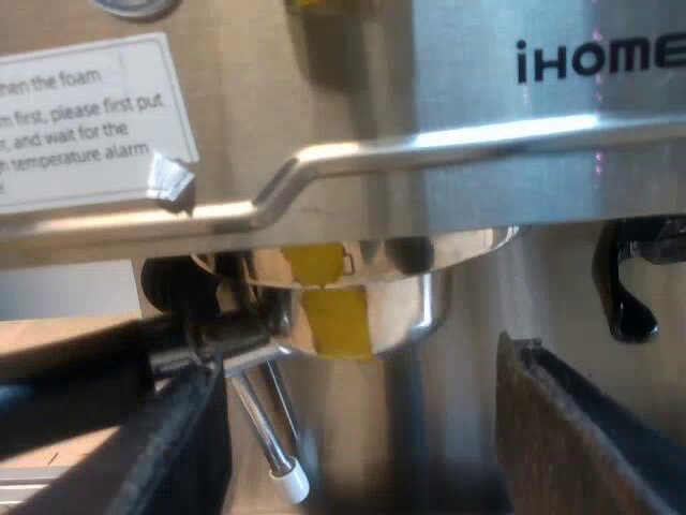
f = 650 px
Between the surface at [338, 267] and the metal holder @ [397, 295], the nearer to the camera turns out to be the surface at [338, 267].
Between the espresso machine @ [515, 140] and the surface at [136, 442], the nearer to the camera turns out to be the surface at [136, 442].
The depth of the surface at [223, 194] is 12 cm.
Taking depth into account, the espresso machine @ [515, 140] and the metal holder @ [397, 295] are 7 cm apart.
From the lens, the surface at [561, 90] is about 11 cm away.
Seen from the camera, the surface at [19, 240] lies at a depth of 12 cm.
